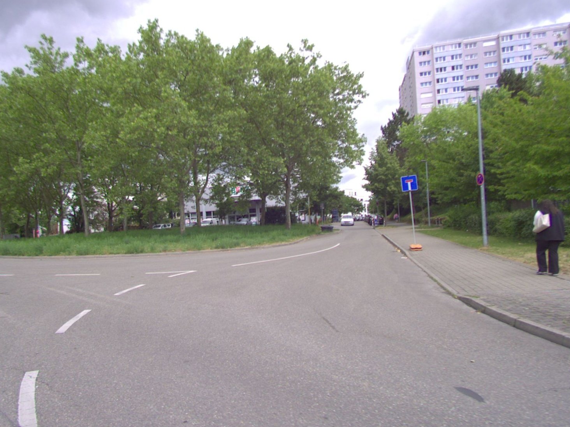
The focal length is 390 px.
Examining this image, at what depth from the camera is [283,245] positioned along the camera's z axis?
924 inches

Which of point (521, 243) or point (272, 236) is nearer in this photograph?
point (521, 243)

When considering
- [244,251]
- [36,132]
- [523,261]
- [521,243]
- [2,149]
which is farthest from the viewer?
[36,132]

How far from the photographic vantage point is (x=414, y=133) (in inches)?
1777

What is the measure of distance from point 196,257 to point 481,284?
12071 mm

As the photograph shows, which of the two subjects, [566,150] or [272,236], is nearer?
[566,150]

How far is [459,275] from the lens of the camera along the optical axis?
1011cm

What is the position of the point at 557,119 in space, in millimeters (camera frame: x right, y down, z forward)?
(8949, -3016, 13745)

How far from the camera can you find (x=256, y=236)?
27204 mm

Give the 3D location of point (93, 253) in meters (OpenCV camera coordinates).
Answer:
(-8.99, 1.85, 17.51)

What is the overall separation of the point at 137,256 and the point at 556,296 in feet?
50.6

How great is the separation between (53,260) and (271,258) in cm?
1007

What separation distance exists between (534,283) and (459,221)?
20836 mm

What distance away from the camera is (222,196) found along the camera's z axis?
48.0 m

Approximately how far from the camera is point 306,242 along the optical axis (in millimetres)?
28053

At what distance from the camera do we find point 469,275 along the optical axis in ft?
33.2

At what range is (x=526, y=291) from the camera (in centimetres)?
781

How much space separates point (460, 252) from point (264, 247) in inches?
404

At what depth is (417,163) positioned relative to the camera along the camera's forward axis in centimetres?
4628

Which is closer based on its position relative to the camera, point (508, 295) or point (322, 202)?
point (508, 295)

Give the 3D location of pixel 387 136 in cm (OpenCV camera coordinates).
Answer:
(1493, -1106, 5889)

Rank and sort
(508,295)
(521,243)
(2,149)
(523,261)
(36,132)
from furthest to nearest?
(36,132) → (2,149) → (521,243) → (523,261) → (508,295)

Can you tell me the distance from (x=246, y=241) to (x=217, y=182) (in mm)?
26136
